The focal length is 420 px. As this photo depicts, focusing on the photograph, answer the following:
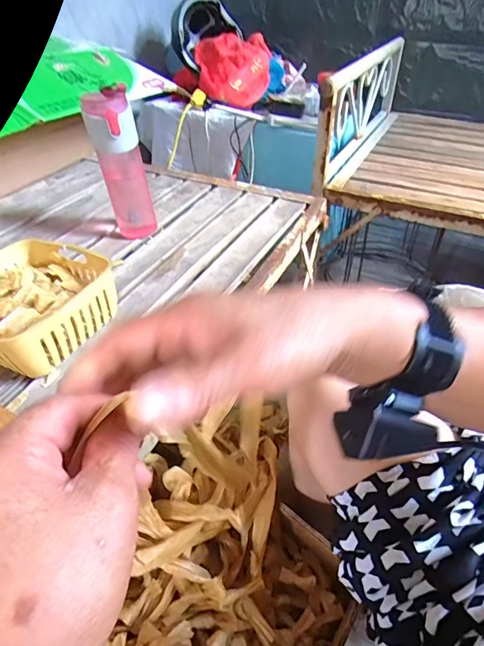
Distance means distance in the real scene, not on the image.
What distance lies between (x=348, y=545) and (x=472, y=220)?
78.4cm

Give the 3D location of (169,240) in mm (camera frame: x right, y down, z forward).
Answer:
(-128, -145, 761)

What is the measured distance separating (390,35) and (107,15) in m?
0.85

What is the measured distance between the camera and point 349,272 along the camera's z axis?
4.564 ft

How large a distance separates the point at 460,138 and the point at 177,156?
0.91 meters

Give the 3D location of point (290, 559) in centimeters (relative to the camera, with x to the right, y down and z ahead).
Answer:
(6.1, 29.9, 50.5)

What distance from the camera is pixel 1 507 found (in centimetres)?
13.4

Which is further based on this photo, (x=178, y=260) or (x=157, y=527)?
(x=178, y=260)

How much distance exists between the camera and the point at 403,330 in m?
0.23

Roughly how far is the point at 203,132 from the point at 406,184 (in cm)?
65.0

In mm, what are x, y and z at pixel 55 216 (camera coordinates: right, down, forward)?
(-353, -200, 826)

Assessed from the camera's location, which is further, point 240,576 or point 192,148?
point 192,148

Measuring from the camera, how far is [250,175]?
133.9cm

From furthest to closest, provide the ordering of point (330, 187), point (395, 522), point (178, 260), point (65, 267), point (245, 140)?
point (245, 140) > point (330, 187) > point (178, 260) > point (65, 267) > point (395, 522)

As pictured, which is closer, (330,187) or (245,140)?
(330,187)

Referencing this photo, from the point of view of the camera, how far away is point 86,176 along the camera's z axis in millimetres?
968

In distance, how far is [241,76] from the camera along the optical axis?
1274 mm

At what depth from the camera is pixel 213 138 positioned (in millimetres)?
1330

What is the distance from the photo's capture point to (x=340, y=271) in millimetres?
1390

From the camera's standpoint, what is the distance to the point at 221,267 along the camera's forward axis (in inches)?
27.39

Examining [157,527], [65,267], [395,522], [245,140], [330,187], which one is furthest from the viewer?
[245,140]

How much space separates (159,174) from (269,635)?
0.89 meters

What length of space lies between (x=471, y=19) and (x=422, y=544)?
148.0cm
